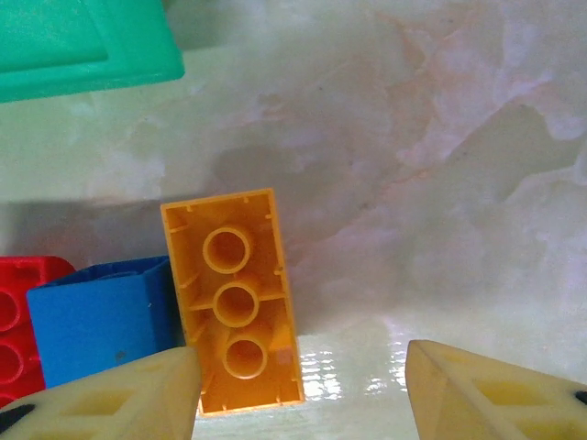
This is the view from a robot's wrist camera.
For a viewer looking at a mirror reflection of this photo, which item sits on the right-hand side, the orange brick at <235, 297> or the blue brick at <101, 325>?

The blue brick

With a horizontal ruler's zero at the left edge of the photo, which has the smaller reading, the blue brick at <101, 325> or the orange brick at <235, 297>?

The blue brick

